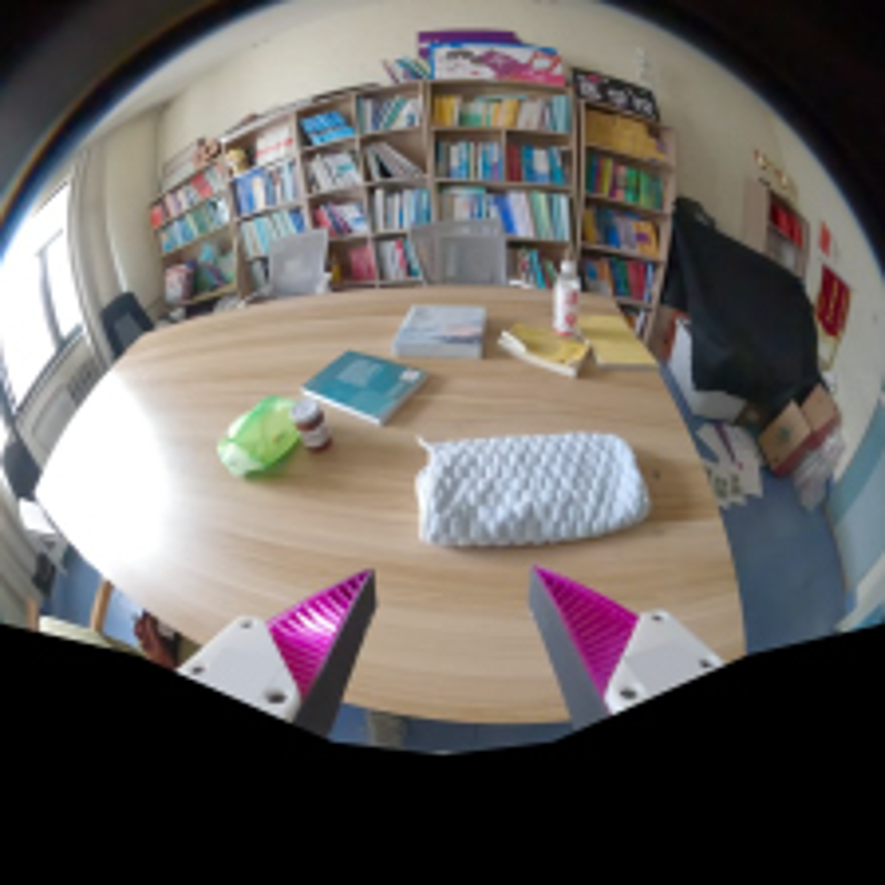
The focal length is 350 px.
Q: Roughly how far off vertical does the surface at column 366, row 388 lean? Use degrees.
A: 88°
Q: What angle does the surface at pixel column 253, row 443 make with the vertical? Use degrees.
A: 38°
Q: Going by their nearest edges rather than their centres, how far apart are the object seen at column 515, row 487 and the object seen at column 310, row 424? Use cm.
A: 17.4 cm
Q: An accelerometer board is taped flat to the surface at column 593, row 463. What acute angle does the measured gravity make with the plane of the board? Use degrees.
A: 87°
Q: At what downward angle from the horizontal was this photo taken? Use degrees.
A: 46°
